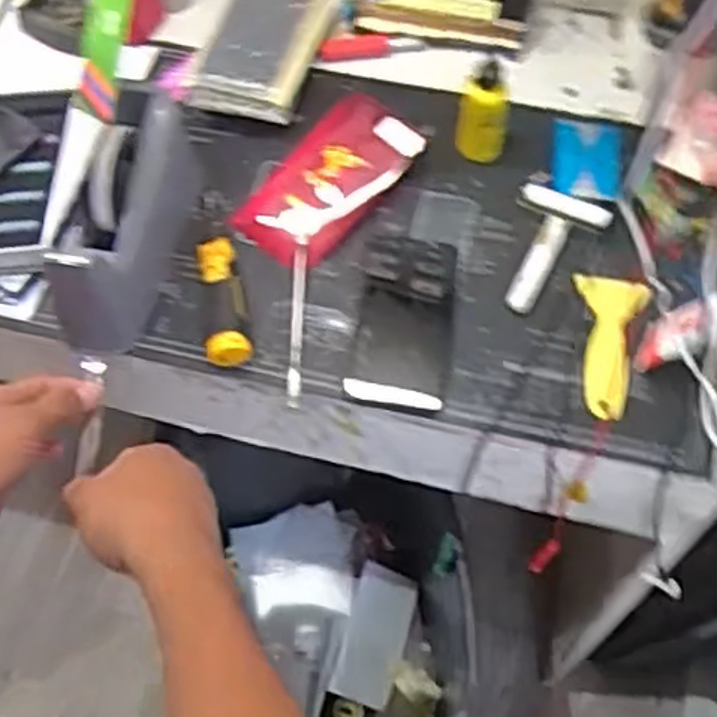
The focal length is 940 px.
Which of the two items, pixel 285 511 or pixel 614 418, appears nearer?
pixel 614 418

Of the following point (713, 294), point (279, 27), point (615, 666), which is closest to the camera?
point (713, 294)

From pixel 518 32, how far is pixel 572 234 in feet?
0.717

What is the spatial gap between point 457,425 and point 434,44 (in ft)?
1.260

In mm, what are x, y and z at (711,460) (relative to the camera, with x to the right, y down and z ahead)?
(252, 73, 672)

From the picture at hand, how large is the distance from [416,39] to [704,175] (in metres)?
0.289

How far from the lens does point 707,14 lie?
448 mm

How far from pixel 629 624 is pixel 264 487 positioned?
0.506 m

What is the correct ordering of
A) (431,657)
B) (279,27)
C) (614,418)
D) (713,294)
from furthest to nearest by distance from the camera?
(431,657) > (279,27) > (614,418) > (713,294)

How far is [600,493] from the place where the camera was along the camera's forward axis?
0.725 meters

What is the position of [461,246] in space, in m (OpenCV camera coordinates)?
(0.086, -0.093, 0.776)

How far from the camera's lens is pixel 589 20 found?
35.99 inches

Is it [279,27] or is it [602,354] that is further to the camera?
[279,27]

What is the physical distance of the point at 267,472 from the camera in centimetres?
129.5

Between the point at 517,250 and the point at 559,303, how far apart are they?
5.7 centimetres

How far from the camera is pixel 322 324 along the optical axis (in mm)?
744

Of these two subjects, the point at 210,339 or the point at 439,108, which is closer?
the point at 210,339

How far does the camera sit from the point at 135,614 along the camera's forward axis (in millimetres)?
1414

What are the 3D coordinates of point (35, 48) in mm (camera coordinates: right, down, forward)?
(-309, -296, 894)

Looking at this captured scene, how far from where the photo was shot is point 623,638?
45.97 inches

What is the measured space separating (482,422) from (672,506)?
0.523 feet

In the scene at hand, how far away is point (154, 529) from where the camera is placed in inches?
19.70

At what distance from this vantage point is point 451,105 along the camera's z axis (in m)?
0.865
